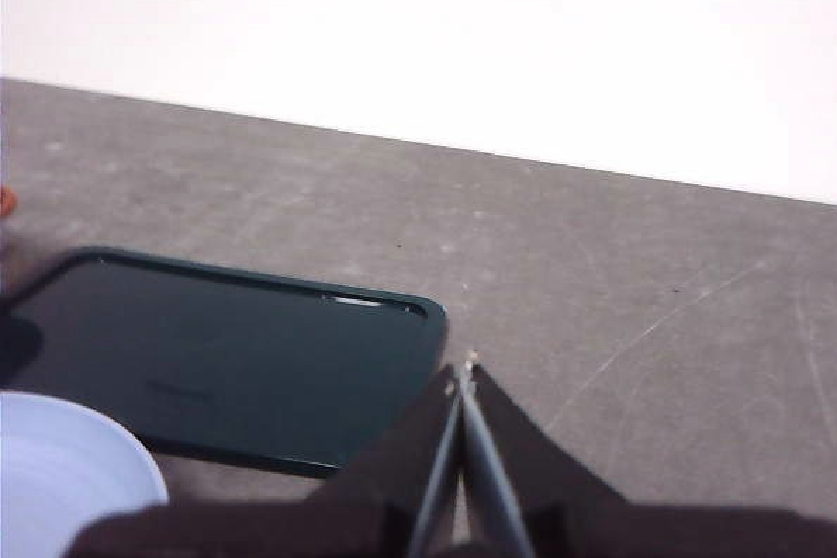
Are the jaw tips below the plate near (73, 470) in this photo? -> No.
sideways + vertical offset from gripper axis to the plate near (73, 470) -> To center the plate near (73, 470) on the tool axis, the gripper moves 0.172 meters to the left and 0.118 meters down.
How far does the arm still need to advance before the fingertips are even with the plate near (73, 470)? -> Ignoring sideways offset, the plate near (73, 470) is ahead of the fingertips along the tool axis by 0.125 meters.
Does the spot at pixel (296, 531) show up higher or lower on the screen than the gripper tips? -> The spot at pixel (296, 531) is lower in the picture.
